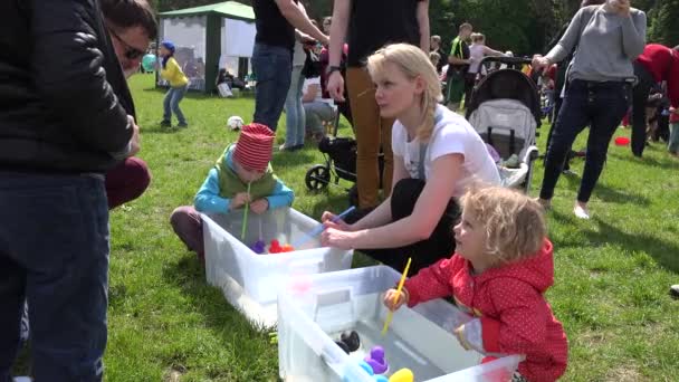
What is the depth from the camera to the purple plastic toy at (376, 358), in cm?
190.5
